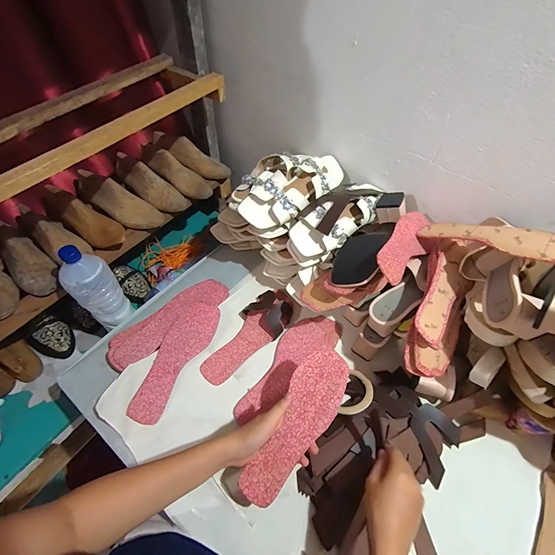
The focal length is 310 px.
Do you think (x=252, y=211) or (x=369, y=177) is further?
(x=369, y=177)

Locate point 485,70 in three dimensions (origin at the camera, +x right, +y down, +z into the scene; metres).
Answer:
(0.308, -0.307, 0.453)

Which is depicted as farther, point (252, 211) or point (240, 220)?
point (240, 220)

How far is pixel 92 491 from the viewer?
344 millimetres

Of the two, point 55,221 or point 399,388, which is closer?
point 399,388

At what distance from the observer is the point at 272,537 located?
0.45 m

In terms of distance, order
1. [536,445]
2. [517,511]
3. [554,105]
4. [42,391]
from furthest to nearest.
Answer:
[42,391] → [536,445] → [517,511] → [554,105]

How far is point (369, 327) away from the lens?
1.961 ft

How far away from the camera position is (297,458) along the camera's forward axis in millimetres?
448

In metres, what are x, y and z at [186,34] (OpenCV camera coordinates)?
(-0.211, -0.562, 0.707)

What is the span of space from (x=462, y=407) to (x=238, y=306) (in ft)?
1.52

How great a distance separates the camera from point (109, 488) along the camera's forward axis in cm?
35.1

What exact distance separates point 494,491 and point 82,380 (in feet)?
2.46

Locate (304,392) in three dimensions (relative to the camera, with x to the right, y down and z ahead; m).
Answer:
(0.042, 0.180, 0.479)

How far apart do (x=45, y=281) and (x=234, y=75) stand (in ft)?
2.15

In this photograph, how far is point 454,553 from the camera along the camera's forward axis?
1.480ft

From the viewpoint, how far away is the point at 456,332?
52.2cm

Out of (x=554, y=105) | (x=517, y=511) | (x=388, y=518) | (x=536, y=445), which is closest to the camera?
(x=388, y=518)

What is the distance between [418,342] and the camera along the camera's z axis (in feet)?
1.62

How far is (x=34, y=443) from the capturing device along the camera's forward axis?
65.2 centimetres

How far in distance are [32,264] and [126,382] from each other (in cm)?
32.4

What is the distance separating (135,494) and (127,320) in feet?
1.26

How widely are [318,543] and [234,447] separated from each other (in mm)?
206
